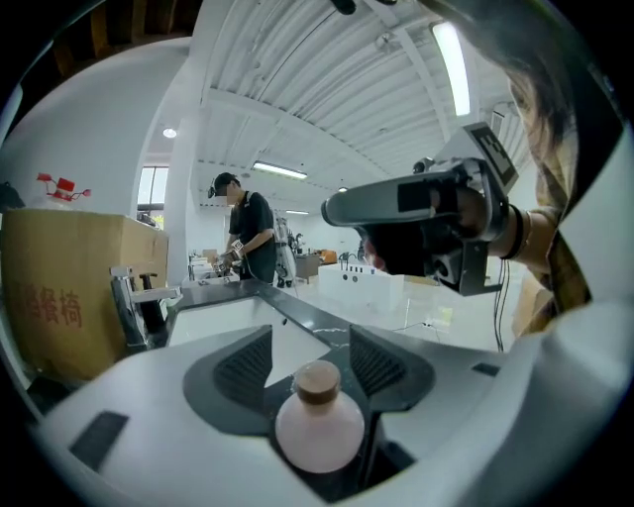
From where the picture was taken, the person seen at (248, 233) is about 1.15 m away.
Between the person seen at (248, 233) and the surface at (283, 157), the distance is 2.49 m.
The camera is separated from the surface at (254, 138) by 2.03 m.
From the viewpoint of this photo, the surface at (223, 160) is 2.51 m away.
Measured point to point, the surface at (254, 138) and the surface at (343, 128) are 1.48 m apart.
